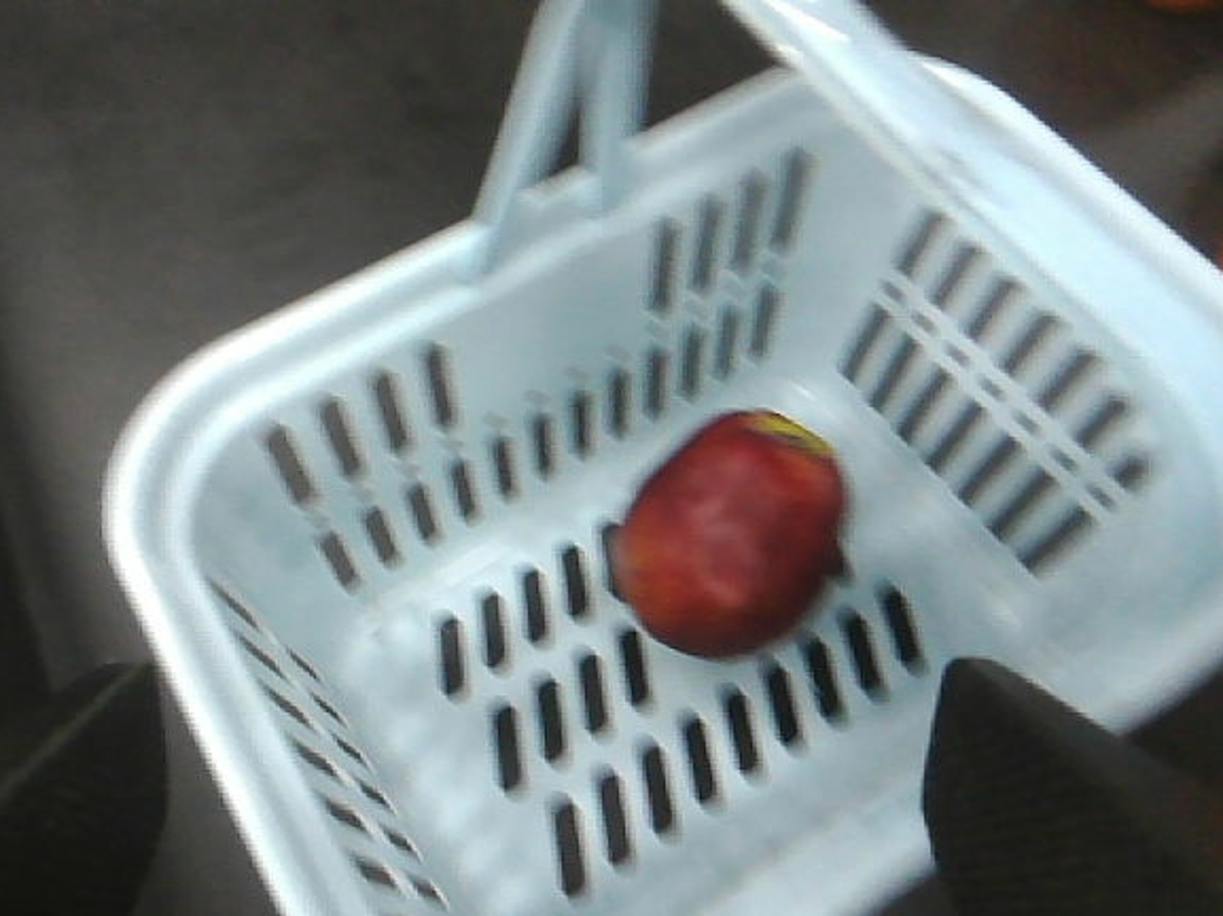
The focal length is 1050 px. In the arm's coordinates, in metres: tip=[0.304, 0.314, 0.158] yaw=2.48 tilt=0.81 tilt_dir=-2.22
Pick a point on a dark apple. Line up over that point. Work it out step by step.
Dark apple: at (728, 539)
Spot straight below the gripper: (550, 896)
Offset right in the picture ~ 0.056 m
Offset up in the picture ~ 0.099 m
Picture right, in the arm's axes = (cos(yaw), sin(yaw)) = (cos(2.48), sin(2.48)) = (-0.789, 0.614)
Picture up, in the arm's axes = (-sin(yaw), cos(yaw)) = (-0.614, -0.789)
Move = offset right * picture right + offset up * picture up = 0.056 * (-0.789, 0.614) + 0.099 * (-0.614, -0.789) = (-0.105, -0.044) m
Target = tip + move = (0.304, 0.314) + (-0.105, -0.044) = (0.199, 0.270) m
Length of the move = sqrt((-0.105)**2 + (-0.044)**2) = 0.114 m
Lined up to begin with (within 0.02 m)? 0.114 >= 0.02, so no
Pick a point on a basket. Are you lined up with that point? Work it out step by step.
Basket: at (511, 806)
Spot straight below the gripper: (550, 896)
Offset right in the picture ~ -0.013 m
Offset up in the picture ~ 0.028 m
Picture right, in the arm's axes = (cos(yaw), sin(yaw)) = (cos(2.48), sin(2.48)) = (-0.789, 0.614)
Picture up, in the arm's axes = (-sin(yaw), cos(yaw)) = (-0.614, -0.789)
Move = offset right * picture right + offset up * picture up = -0.013 * (-0.789, 0.614) + 0.028 * (-0.614, -0.789) = (-0.007, -0.030) m
Target = tip + move = (0.304, 0.314) + (-0.007, -0.030) = (0.297, 0.284) m
Length of the move = sqrt((-0.007)**2 + (-0.030)**2) = 0.031 m
Lined up (within 0.02 m)? 0.031 >= 0.02, so no
